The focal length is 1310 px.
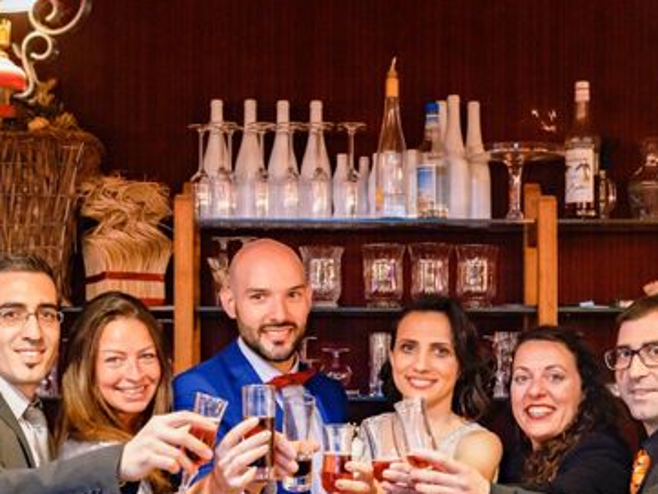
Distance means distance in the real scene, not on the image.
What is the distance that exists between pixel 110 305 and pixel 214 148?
5.45ft

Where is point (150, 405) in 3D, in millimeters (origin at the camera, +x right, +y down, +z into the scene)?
(-426, 378, 3111)

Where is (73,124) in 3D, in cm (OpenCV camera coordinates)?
(-90, -43, 467)

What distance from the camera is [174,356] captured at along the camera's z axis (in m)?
4.51

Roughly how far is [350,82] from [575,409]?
219cm

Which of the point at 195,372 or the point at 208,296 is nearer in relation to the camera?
the point at 195,372

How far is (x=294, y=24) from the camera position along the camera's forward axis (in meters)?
5.01

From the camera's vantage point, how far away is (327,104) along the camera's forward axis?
4.97 meters

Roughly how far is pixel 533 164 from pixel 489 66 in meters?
0.41

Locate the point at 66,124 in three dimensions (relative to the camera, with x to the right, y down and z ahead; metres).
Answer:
(-0.92, -0.43, 4.61)

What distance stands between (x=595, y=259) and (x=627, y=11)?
3.12ft

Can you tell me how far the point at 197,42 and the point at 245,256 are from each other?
5.59ft

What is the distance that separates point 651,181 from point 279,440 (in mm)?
2617

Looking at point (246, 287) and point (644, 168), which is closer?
point (246, 287)

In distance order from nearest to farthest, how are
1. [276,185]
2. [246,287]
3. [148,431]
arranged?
1. [148,431]
2. [246,287]
3. [276,185]

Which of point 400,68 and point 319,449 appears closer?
point 319,449

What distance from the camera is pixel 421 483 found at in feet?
7.61

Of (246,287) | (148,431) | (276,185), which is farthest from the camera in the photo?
(276,185)

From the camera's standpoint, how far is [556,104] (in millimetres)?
4969

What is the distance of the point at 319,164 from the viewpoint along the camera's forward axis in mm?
4715

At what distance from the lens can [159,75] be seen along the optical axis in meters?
5.01

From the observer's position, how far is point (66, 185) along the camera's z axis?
179 inches

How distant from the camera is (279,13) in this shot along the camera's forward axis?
5012 mm
